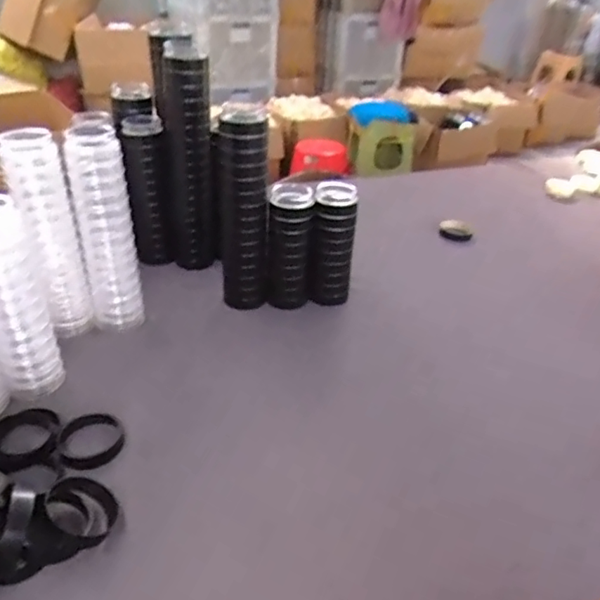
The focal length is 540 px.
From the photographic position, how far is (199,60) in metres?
0.789

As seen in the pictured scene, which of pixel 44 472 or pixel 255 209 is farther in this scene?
pixel 255 209

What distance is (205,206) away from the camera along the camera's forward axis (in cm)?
87.2

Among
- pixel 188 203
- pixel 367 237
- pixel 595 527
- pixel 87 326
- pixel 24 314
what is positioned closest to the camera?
pixel 595 527

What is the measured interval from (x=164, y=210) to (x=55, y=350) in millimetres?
311

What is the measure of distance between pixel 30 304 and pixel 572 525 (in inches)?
25.59

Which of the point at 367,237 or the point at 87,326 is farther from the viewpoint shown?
the point at 367,237

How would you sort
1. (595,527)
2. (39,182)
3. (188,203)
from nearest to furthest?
(595,527), (39,182), (188,203)

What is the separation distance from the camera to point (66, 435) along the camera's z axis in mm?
587

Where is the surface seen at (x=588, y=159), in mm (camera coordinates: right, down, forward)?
(857, -419, 1598)

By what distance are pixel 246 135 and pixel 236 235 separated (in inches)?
5.48

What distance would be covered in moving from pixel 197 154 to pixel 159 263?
21.2 cm

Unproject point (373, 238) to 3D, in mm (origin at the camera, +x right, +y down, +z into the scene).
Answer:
(200, -167, 1462)

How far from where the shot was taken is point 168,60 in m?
0.772

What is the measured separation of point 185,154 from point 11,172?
0.261 m

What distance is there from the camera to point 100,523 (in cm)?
51.6

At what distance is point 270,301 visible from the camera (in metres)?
0.839

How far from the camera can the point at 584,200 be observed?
1.327m

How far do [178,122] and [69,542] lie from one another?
1.916ft

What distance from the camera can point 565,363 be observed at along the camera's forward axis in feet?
3.100

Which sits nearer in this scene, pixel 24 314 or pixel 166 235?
pixel 24 314

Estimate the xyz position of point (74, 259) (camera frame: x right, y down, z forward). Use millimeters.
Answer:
(-316, -57, 754)

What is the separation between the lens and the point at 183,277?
91.9cm
